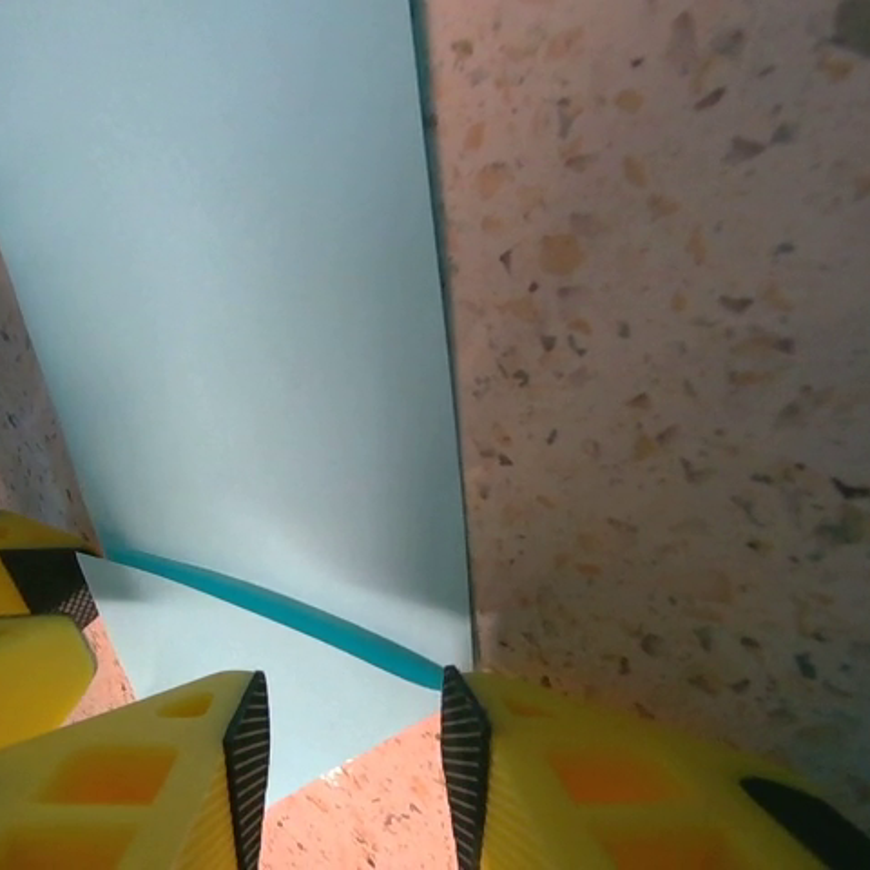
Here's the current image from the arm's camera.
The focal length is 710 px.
(1) Which way, and how far, should the hand shift sideways to be centered on the paper at 203,167 in m?
Solution: left 0.022
(2) Up or down in my own frame, to aim at the paper at 203,167?
Solution: up
(3) Give the along-axis distance from the fingertip plane to the paper at 203,167. (in m) Digits only.
Solution: 0.039
